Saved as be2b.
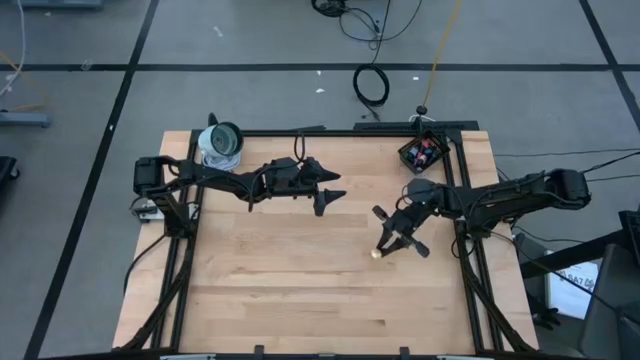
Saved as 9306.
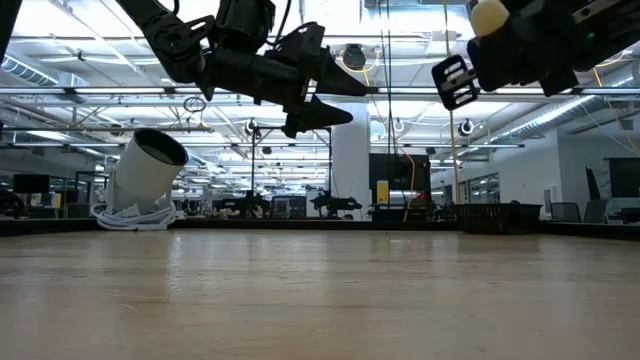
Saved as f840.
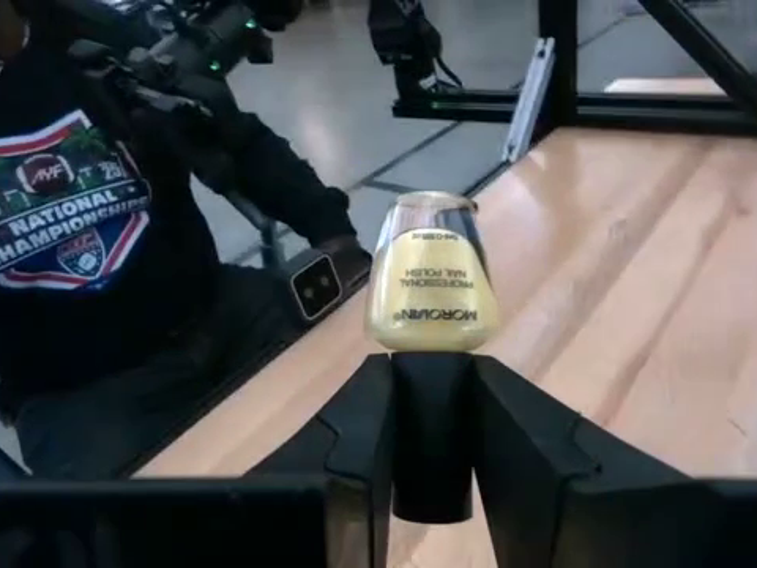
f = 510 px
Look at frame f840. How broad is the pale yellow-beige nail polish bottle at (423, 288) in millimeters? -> 23 millimetres.
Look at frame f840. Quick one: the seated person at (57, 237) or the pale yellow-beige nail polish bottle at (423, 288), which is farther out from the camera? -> The seated person.
